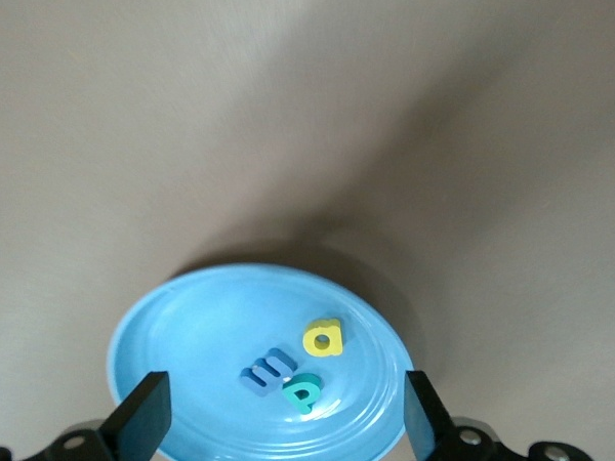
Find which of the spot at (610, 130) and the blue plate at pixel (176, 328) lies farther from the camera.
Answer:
The blue plate at pixel (176, 328)
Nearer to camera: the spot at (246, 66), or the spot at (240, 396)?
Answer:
The spot at (246, 66)
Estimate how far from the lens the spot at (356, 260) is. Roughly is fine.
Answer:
24 centimeters
